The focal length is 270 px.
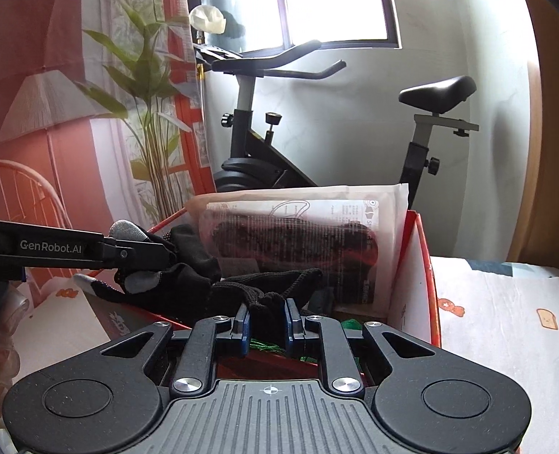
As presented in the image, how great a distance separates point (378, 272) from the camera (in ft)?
0.910

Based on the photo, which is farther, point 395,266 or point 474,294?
point 474,294

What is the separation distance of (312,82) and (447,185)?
680 mm

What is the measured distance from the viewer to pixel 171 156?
2.240ft

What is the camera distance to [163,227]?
320mm

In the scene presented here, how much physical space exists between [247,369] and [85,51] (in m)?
0.654

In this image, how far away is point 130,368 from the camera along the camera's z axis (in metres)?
0.060

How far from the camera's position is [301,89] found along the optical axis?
3.301 feet

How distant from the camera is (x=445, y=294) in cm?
32.4

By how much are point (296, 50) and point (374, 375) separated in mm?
640

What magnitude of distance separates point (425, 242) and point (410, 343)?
17.2cm

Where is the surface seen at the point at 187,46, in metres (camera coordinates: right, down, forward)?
(-0.270, -0.552, 0.647)

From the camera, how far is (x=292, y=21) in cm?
100.2

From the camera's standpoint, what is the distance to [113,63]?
45.2 centimetres

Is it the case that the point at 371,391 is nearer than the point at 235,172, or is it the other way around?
the point at 371,391

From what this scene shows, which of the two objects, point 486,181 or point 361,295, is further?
point 486,181

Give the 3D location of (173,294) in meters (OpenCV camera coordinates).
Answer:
(-0.076, 0.048, 0.179)
